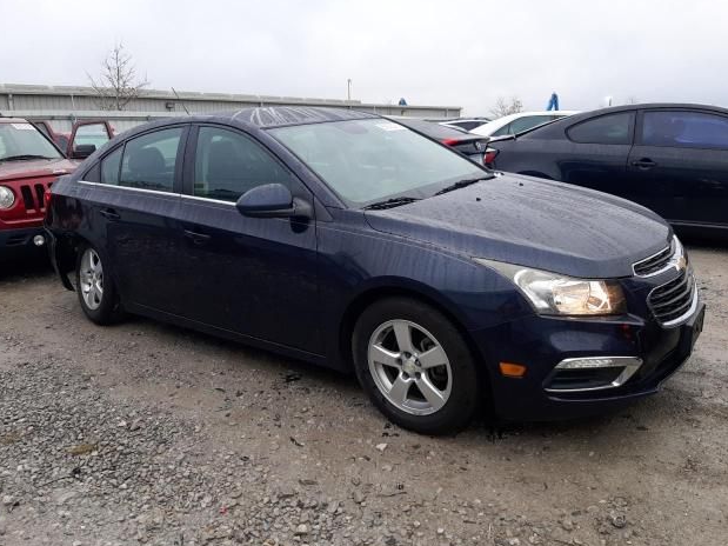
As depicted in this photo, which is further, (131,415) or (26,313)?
(26,313)

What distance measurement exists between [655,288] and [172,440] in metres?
2.42

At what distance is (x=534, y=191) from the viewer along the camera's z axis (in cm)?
398

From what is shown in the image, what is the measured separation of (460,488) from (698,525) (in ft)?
3.00

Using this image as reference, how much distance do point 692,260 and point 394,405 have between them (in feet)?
14.1

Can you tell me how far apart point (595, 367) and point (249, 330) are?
6.43 ft

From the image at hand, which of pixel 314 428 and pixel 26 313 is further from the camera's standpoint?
pixel 26 313

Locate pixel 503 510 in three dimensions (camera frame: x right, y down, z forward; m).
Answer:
(0.57, 0.96, 2.71)

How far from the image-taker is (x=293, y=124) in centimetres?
410

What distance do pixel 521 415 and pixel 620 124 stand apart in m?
4.84

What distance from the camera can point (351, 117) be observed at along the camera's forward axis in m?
4.50

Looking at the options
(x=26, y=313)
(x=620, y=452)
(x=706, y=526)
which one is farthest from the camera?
(x=26, y=313)

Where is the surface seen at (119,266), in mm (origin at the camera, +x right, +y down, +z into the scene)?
(-1708, -45, 4678)

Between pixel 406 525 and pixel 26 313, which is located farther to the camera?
pixel 26 313

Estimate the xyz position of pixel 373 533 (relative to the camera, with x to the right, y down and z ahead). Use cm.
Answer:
(4, 101, 261)

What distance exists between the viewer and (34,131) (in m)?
7.86

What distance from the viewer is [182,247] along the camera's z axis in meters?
4.12

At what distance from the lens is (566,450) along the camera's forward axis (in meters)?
3.12

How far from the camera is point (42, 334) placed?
502 cm

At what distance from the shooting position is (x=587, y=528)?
8.43 feet

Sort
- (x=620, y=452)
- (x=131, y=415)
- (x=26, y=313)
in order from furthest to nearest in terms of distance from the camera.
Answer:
(x=26, y=313)
(x=131, y=415)
(x=620, y=452)

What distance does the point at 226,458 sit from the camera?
3.17 metres

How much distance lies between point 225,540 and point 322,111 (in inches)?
112
